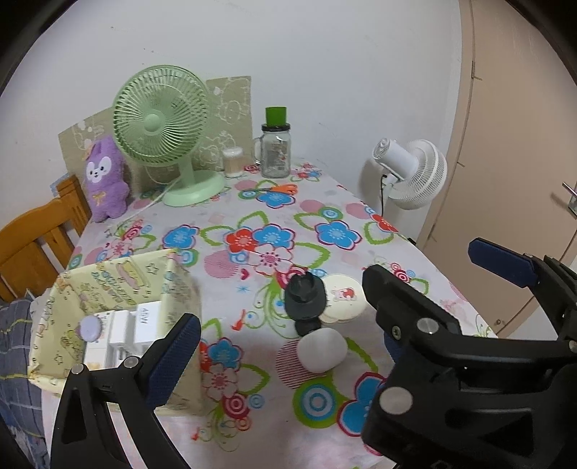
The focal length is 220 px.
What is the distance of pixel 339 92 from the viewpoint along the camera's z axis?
583 millimetres

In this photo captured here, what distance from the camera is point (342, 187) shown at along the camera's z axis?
20.71 inches

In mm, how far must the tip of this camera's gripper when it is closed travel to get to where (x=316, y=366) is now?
114

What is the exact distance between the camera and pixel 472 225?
0.894 m

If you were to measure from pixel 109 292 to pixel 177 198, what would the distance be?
312 mm

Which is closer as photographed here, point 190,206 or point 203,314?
point 203,314

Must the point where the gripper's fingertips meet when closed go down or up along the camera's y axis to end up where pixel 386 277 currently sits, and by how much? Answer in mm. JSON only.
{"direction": "up", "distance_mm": 24}

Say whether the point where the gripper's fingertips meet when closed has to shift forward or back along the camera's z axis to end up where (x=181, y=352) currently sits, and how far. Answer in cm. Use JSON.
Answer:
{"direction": "back", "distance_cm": 4.1}

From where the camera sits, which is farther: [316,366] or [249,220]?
[249,220]

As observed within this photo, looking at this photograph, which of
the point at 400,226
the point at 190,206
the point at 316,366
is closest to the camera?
the point at 316,366

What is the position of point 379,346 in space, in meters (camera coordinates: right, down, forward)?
(0.105, 0.111, 0.232)

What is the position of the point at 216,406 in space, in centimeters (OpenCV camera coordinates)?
(-7.6, 15.8, 17.8)

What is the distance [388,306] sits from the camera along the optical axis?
0.073m

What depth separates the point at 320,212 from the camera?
1.436 ft

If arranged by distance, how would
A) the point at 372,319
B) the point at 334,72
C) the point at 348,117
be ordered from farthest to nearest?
the point at 348,117 > the point at 334,72 > the point at 372,319

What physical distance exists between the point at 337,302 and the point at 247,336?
118 mm

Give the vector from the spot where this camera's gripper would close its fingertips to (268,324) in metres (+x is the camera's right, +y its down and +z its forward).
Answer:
(-0.026, 0.052, 0.126)

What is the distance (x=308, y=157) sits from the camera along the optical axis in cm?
71.0

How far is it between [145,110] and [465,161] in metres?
1.311

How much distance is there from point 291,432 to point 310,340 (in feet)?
0.338

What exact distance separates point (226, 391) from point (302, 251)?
234mm

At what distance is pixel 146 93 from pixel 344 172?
726mm

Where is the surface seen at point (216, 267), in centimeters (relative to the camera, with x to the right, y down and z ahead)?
(-11.3, 2.3, 32.4)

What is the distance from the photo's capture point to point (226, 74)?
0.437 m

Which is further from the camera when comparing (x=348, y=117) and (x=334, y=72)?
(x=348, y=117)

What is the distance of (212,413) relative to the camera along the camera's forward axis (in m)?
0.172

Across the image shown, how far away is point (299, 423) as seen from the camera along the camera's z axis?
170 mm
